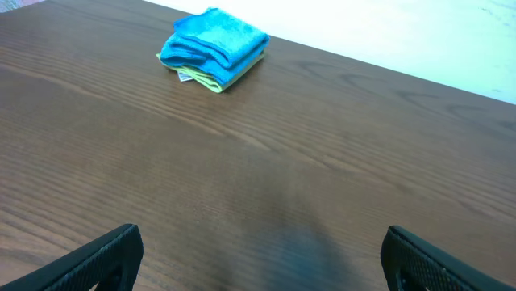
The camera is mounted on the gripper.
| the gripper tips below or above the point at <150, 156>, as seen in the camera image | Below |
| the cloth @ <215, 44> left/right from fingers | Left 6.0 cm |
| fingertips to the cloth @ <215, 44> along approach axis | 30.5 cm |
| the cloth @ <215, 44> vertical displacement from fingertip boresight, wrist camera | Up 4.0 cm |
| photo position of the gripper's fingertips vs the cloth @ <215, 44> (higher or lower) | Lower |
